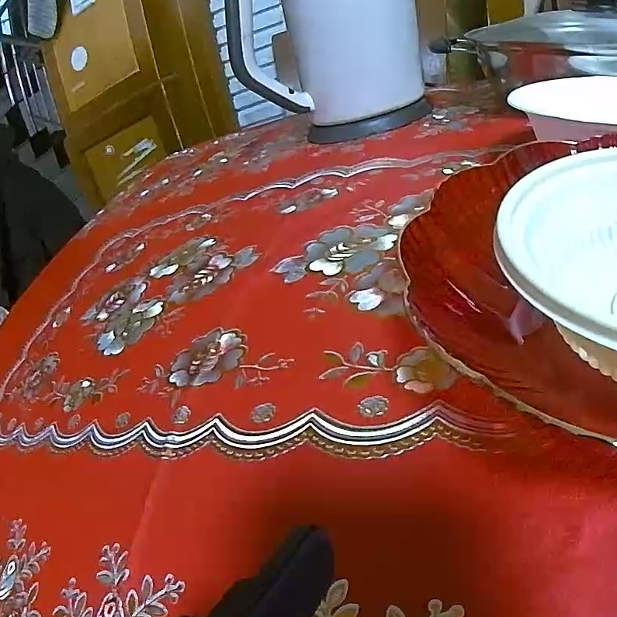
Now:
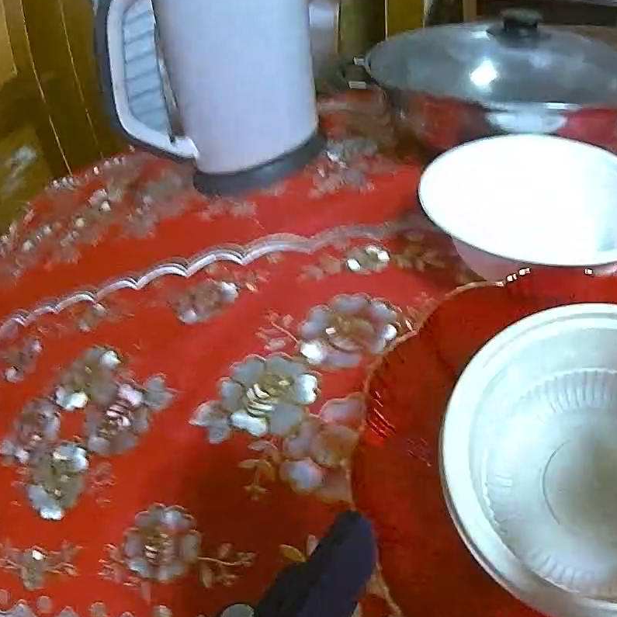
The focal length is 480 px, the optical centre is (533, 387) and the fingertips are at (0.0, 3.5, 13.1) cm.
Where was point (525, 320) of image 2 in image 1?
[596, 151]
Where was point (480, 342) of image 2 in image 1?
[548, 160]
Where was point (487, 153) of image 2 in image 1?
[572, 83]
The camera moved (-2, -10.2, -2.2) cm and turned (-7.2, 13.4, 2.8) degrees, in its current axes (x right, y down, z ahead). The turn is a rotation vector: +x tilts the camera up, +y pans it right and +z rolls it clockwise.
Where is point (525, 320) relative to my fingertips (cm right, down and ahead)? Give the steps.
In image 1: (596, 151)
Lens distortion: too large to triangulate
Estimated depth ≈ 20.3 cm
Right of the camera = (x - centre x) × depth / focal length = (525 - 533) × 20.3 / 480 = -0.3 cm
Down from the camera = (y - centre y) × depth / focal length = (320 - 387) × 20.3 / 480 = -2.8 cm
From the fingertips = (right, down, depth) - fingertips = (-0.3, -2.8, 20.3) - (0.0, 3.5, 13.1) = (-0.3, -6.3, 7.2) cm
Is that point where the fingertips would close? no
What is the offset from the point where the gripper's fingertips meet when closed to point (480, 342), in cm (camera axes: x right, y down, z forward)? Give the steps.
In image 1: (548, 160)
Lens distortion: noticeable, but triangulation still works here
Without the rotation = (548, 160) rotated by (7.2, -13.4, -2.8) degrees = (417, 77)
Parallax in y = 77 - 342 = -265 px
Pixels from centre = 77 - 387 = -310 px
Depth = (focal length × move down - pixels from centre × move ahead) / parallax = (480 × (-10.2) - (-310) × (-2.2)) / (-265) = (-4896 - 682) / (-265) = -5578 / (-265) = 21.0 cm
Right of the camera = (x - centre x) × depth / focal length = (480 - 533) × 21.0 / 480 = -2.3 cm
Down from the camera = (y - centre y) × depth / focal length = (342 - 387) × 21.0 / 480 = -2.0 cm
From the fingertips = (right, down, depth) - fingertips = (-2.3, -2.0, 21.0) - (0.0, 3.5, 13.1) = (-2.3, -5.5, 7.9) cm
Is that point where the fingertips would close? no
